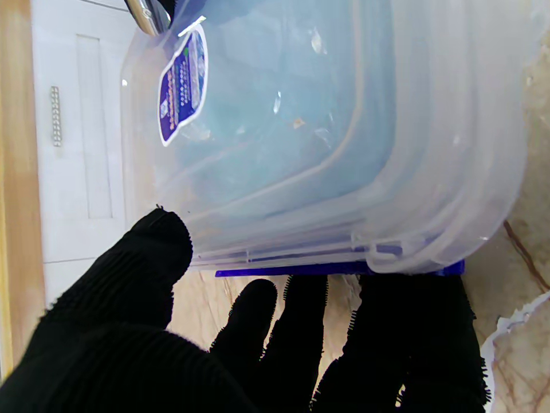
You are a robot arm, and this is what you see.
The surface at <136, 205> appears at a camera distance of forty-three centimetres.
Depth-wise, of the surface at <464, 280> and the surface at <113, 125>, the nearer is the surface at <464, 280>.
In the real scene, the surface at <333, 304> and the surface at <327, 335> are separated by two centimetres, point to point.
The surface at <50, 229> appears at a camera distance of thirty-seven centimetres.
Seen from the camera, the surface at <529, 152> lies at a depth of ten centimetres.
The surface at <529, 152> and the surface at <50, 229> sit about forty-four centimetres from each other.
A straight line from the surface at <136, 205> to the surface at <113, 125> would be eleven centimetres long.
